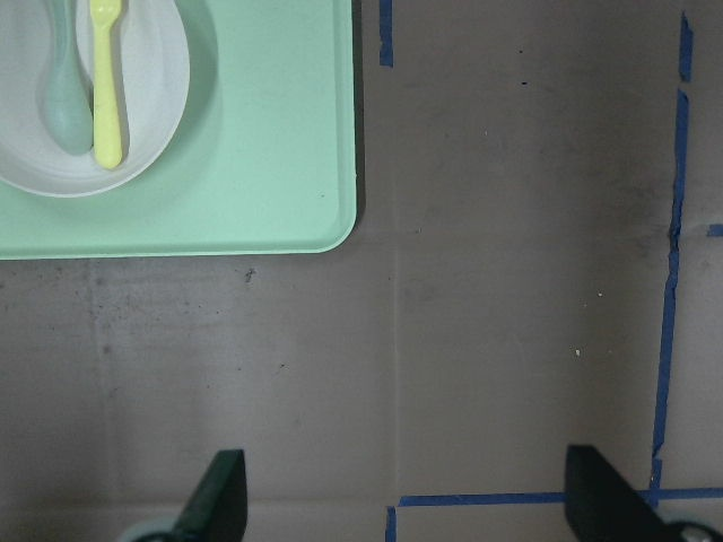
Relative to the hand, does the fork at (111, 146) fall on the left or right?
left

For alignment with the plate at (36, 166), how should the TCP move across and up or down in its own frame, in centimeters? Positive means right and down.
[-27.3, -11.5]

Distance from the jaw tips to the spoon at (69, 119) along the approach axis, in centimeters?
26.0

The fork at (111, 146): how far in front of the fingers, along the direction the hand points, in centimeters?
25.5

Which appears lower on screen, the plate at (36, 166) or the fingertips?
the fingertips

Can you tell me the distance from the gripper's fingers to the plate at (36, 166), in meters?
0.396

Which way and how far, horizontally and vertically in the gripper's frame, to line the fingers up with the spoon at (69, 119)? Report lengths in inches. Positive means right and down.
[-9.6, -5.9]

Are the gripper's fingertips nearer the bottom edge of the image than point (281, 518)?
no

